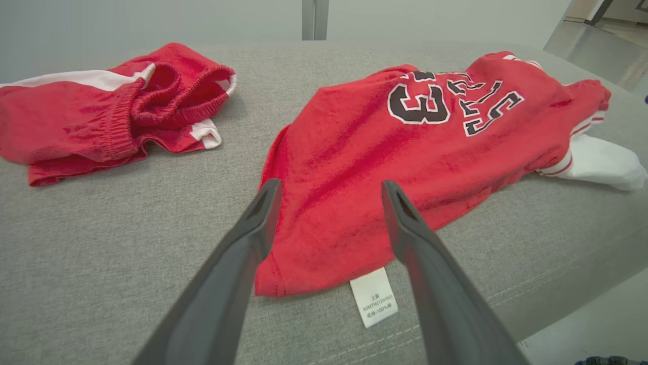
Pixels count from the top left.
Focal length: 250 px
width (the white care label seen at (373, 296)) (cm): 2.6
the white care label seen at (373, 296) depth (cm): 16.6
